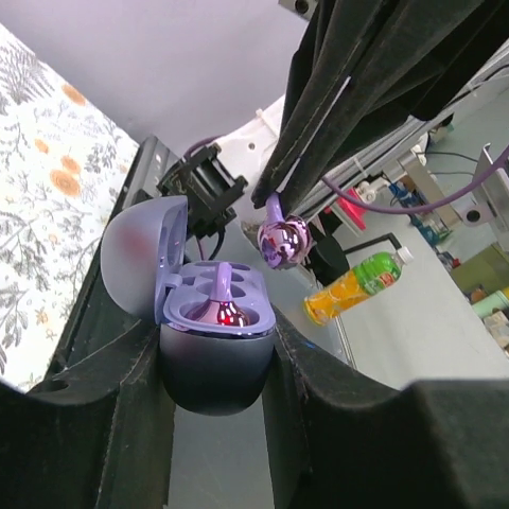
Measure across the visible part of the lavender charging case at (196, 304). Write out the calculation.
Actual size ~ 5.6 cm
Endpoints: (137, 205), (254, 400)
Size in the image = sqrt((254 - 137)**2 + (400 - 205)**2) = 227 px
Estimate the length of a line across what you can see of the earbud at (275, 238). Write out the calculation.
Actual size ~ 1.5 cm
Endpoints: (262, 252), (297, 217)
Size in the image = sqrt((297 - 262)**2 + (252 - 217)**2) = 49 px
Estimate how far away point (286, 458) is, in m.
0.088
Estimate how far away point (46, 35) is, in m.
0.630
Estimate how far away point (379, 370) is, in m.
2.445
